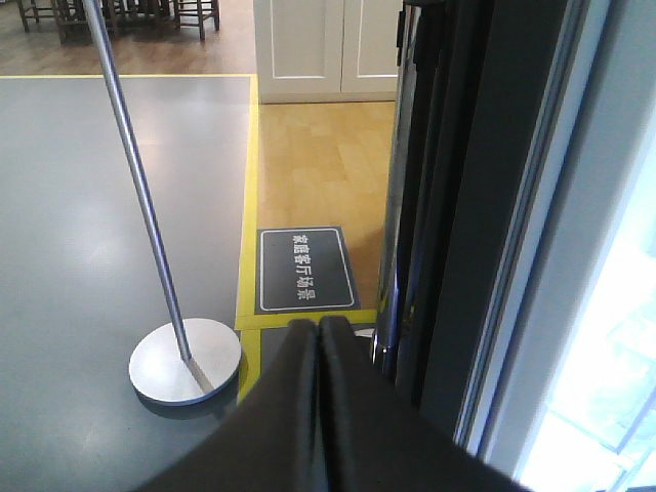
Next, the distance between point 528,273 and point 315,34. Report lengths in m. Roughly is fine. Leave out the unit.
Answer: 2.8
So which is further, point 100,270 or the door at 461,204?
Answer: point 100,270
